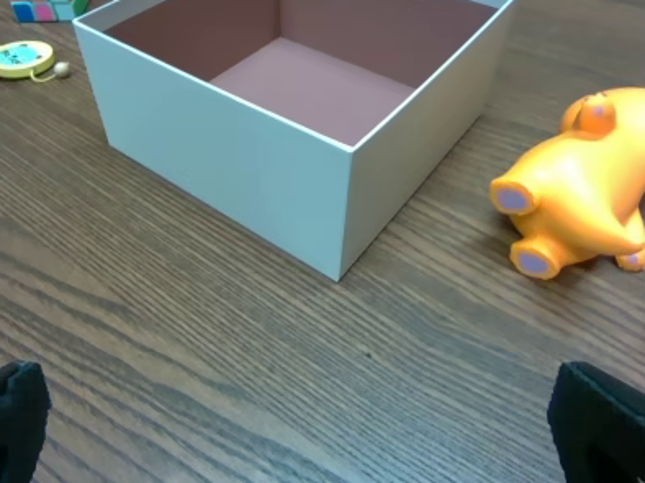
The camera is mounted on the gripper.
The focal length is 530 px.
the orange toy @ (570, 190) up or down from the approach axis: Down.
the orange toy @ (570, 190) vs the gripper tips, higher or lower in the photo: Higher.
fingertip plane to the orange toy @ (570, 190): 0.161 m.
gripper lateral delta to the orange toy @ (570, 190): 0.133 m to the right.
